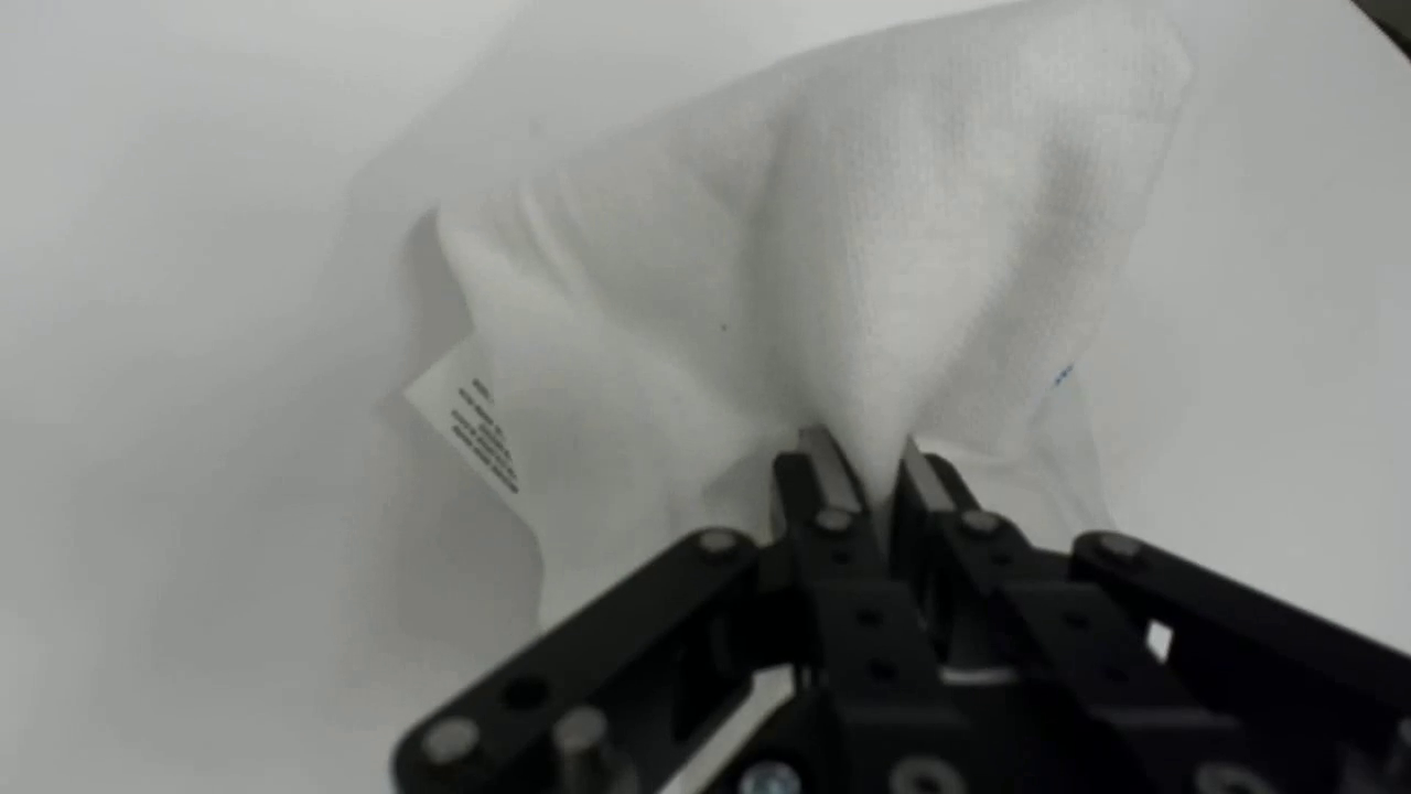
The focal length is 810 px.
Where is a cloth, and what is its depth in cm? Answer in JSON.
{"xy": [825, 255], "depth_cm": 14.7}
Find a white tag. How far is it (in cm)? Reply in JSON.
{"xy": [453, 400], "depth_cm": 22.9}
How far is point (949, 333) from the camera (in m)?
0.15
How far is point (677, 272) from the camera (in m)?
0.17
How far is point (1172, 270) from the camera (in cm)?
25.1
